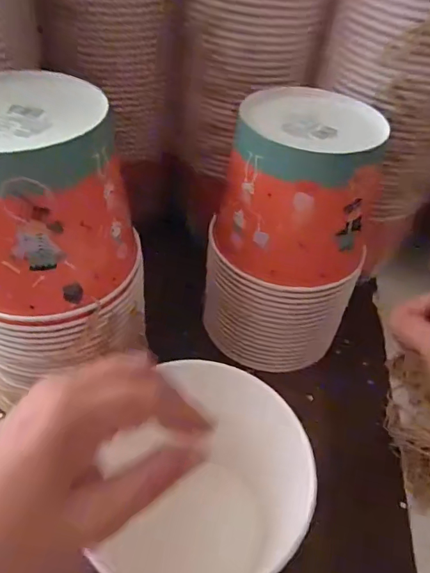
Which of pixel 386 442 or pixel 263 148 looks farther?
pixel 386 442

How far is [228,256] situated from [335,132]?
0.155 meters

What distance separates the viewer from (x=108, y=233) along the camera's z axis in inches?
13.72

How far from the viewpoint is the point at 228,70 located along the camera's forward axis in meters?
0.493

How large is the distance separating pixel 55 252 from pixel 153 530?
0.194 m

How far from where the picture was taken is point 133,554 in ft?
0.835

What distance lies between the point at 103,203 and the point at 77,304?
83 millimetres

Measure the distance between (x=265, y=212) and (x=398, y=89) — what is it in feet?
0.594

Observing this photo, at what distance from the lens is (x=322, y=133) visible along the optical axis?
0.397 metres

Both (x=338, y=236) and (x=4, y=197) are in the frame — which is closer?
(x=4, y=197)

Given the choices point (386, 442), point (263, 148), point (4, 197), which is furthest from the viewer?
point (386, 442)

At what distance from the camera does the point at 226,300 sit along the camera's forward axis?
0.495 meters

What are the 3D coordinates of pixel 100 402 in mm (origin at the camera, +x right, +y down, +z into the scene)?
(-51, 52, 202)

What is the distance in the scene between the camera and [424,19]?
0.383m

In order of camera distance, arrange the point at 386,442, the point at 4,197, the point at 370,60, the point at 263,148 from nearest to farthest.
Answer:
the point at 4,197 → the point at 263,148 → the point at 370,60 → the point at 386,442

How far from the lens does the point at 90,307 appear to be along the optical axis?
364 millimetres

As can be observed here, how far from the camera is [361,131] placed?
1.290 ft

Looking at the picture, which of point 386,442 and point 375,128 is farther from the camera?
point 386,442

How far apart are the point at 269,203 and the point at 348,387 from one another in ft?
0.844

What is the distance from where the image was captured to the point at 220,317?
1.698ft

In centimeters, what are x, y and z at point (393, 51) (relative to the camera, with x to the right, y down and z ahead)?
(16.1, -21.1, 40.7)

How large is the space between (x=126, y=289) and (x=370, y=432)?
0.987 feet

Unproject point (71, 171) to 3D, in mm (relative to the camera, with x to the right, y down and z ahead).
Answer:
(-97, -78, 306)
